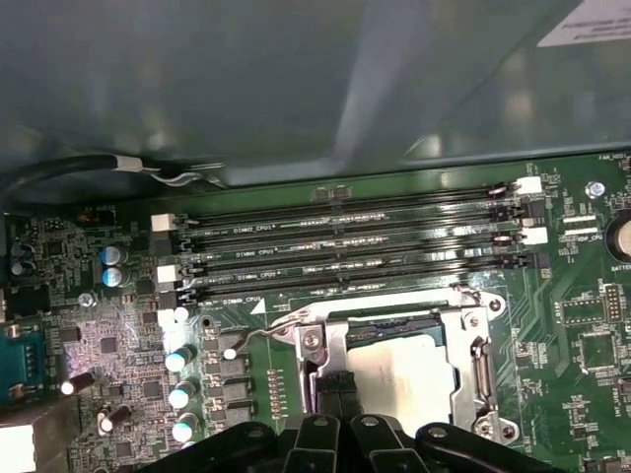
Query: Judge whether the spot at pixel 578,82 lies more than 6 cm away from the camera. Write 1 for yes and 0 for no.
Result: 1
Query: Which is the more distant of the spot at pixel 115,382 and the spot at pixel 46,145? Reply in plain English.
Result: Of the spot at pixel 115,382 and the spot at pixel 46,145, the camera is farther from the spot at pixel 115,382.
Query: Determine the distance from the spot at pixel 578,82 to the spot at pixel 543,245. Reply in plain English.
Result: Straight-line distance, the spot at pixel 578,82 to the spot at pixel 543,245: 8.1 cm.
Query: camera to the spot at pixel 543,245 longer than camera to the spot at pixel 471,72? Write 1 for yes and 0 for no.
Result: 1
Query: I want to know how far the spot at pixel 46,145 is from the spot at pixel 115,382. Reply in plain English.
Result: A string stretched from the spot at pixel 46,145 to the spot at pixel 115,382 would measure 10.9 cm.
